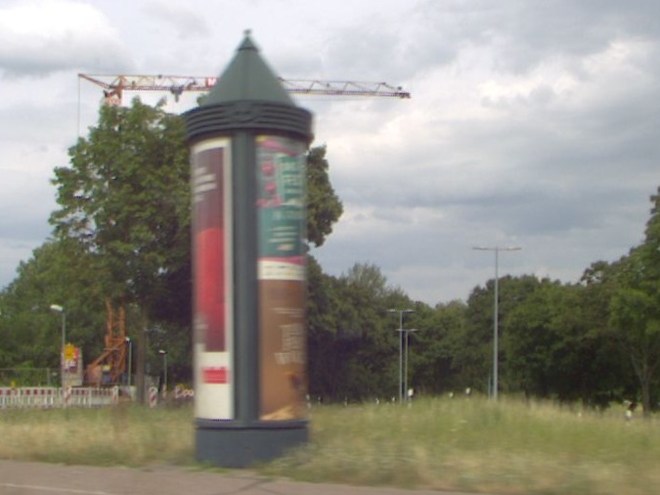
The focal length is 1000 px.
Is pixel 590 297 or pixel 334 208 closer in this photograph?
pixel 334 208

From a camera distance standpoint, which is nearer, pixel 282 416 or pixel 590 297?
pixel 282 416

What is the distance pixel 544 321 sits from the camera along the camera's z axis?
7289 cm

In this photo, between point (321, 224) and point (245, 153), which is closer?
point (245, 153)

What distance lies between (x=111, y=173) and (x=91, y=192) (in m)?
1.50

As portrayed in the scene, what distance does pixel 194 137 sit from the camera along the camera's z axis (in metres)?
13.0

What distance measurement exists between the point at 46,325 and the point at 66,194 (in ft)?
115

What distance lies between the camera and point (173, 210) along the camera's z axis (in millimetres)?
39154

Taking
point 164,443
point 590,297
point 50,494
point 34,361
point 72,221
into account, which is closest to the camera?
point 50,494

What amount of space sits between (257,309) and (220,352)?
70 centimetres

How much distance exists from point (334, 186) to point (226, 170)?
34500mm

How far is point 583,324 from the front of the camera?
66.0 metres

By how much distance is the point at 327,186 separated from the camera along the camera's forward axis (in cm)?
4717

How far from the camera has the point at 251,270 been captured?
1246cm

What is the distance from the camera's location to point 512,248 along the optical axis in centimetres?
5048

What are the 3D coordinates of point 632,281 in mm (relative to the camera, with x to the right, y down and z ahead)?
(15507, 1814, 53053)

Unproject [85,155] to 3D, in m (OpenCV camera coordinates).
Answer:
(-9.98, -3.53, 40.83)

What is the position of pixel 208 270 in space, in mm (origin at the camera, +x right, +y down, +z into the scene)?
(-1571, 290, 12758)

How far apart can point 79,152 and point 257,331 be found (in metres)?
29.5

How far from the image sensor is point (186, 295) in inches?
1688

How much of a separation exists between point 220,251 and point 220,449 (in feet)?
7.85

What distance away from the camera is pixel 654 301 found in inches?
1991

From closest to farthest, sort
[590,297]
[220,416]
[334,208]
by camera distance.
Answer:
[220,416], [334,208], [590,297]
